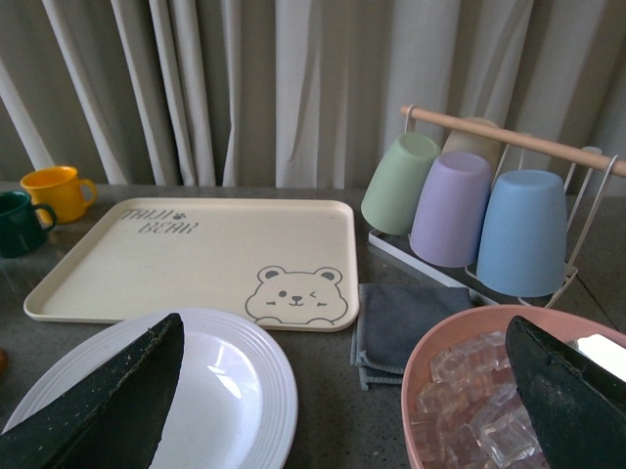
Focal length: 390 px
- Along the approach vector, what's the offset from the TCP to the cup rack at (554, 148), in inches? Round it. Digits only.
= 12
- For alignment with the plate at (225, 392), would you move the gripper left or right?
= left
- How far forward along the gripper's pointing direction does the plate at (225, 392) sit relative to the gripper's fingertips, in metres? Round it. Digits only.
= 0.15
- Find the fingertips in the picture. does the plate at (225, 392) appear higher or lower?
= Lower
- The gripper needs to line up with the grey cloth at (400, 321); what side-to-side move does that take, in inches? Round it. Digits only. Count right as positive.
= 3
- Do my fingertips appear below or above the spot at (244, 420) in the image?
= Above
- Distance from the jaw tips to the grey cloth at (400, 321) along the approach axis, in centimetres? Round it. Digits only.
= 23
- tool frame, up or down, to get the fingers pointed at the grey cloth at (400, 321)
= down
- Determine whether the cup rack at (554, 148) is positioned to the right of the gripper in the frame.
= Yes
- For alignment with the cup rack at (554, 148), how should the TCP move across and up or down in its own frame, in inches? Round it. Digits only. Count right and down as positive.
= [9, 2]
